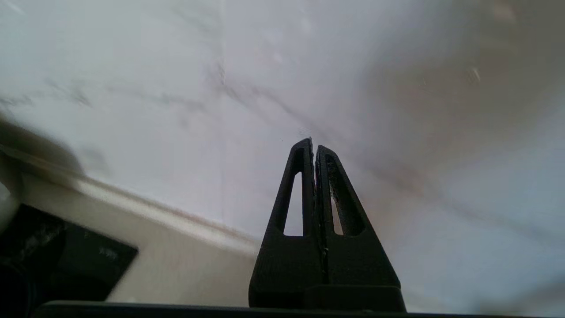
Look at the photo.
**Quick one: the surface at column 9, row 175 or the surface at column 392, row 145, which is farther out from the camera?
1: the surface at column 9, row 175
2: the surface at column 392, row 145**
1

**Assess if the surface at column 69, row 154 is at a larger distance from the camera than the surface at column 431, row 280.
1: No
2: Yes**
2

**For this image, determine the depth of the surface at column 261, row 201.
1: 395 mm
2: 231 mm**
1

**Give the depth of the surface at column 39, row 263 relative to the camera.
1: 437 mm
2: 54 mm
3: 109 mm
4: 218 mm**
1

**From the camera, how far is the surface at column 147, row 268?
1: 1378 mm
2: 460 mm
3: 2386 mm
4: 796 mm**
2

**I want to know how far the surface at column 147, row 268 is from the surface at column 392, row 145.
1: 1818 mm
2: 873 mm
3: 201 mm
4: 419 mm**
4

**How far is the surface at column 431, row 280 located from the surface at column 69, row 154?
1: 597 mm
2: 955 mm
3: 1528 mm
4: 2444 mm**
1

